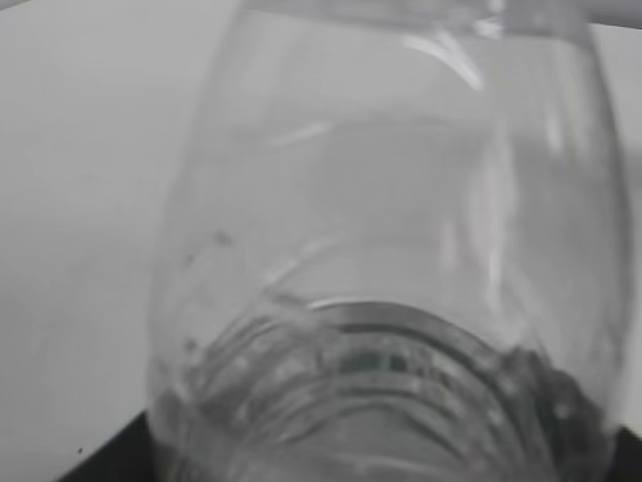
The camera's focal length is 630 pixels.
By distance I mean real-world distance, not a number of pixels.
the point at column 63, row 88 to the point at column 72, row 418 straight line	23.2 cm
the point at column 4, row 172 z-depth	28.4 cm
the point at column 4, row 77 / the point at column 4, row 172 distance	10.5 cm
lens-to-point at column 72, row 418 distance	18.3 cm
the point at column 173, row 13 depth from viewpoint	47.9 cm
